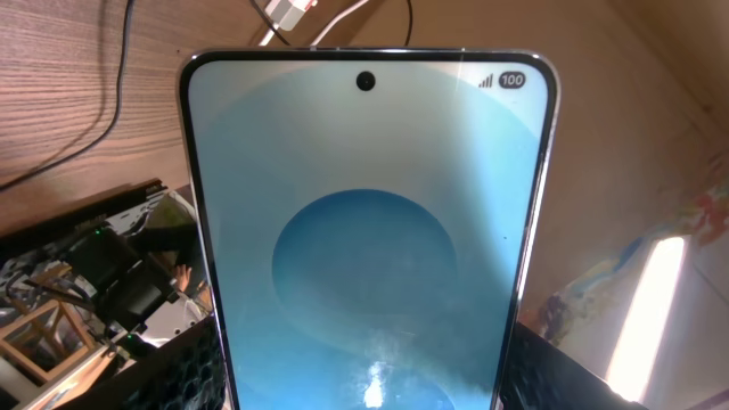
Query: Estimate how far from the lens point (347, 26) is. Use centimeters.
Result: 73.6 cm
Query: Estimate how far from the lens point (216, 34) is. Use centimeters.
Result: 40.0 cm
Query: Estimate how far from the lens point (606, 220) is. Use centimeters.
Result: 85.4 cm
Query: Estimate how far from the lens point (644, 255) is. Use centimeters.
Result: 209.7 cm
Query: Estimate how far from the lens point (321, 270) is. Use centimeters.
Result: 8.3 cm
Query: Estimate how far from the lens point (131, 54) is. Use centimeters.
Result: 32.1 cm
